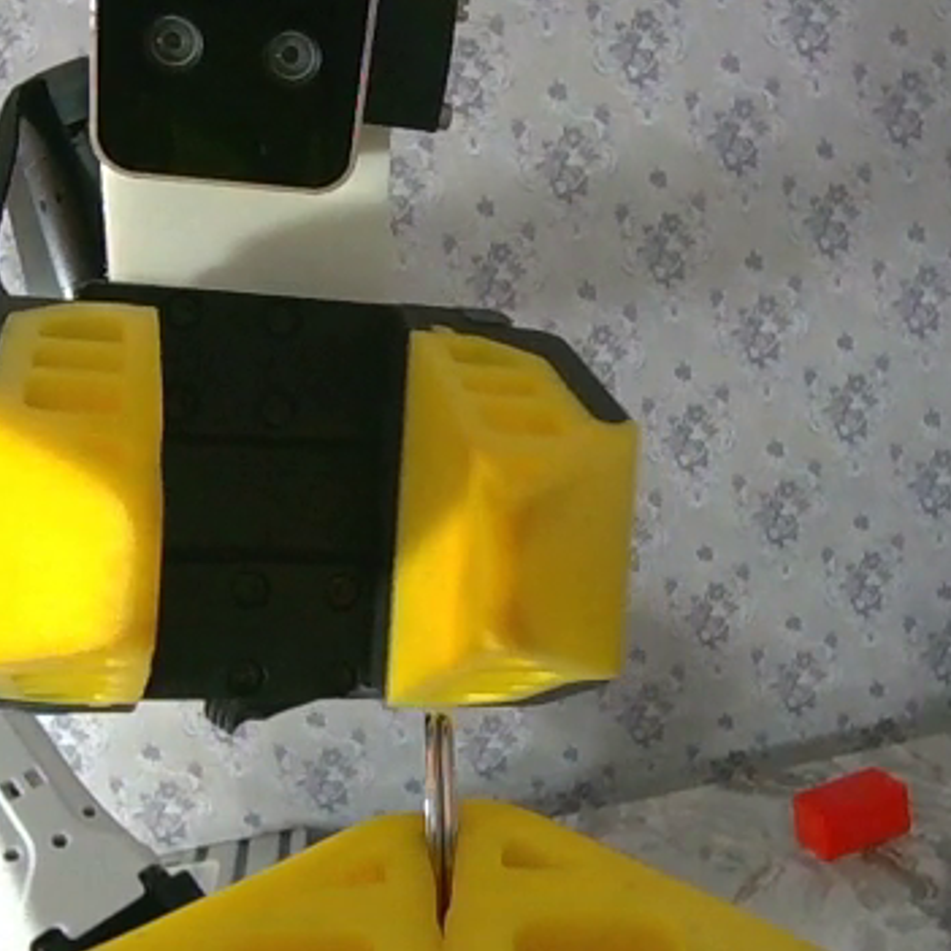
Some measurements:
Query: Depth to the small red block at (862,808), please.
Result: 61.0 centimeters
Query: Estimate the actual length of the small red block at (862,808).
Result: 6.8 centimeters
